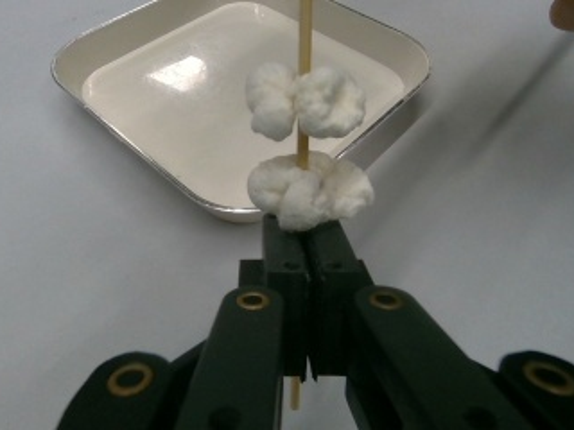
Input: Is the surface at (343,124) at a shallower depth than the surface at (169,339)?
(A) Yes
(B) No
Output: A
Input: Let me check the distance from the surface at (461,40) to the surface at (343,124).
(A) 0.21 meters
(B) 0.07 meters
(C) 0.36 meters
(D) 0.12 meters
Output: A
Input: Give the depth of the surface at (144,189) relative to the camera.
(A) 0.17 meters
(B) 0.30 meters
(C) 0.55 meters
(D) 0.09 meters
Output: A
